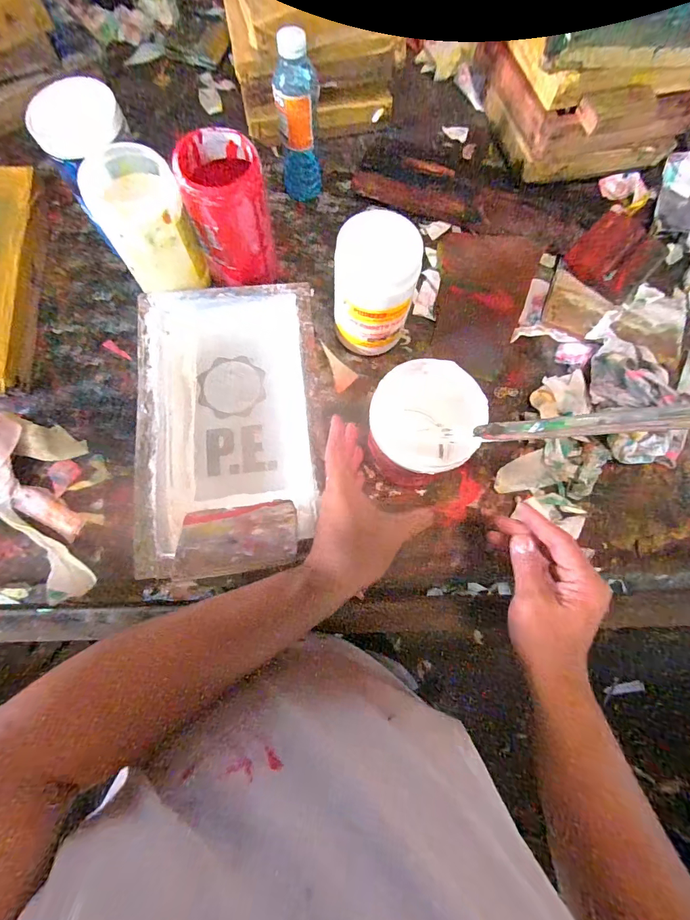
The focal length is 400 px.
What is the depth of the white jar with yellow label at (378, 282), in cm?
48.8
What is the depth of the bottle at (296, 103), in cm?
54.0
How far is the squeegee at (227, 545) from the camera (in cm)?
43.1
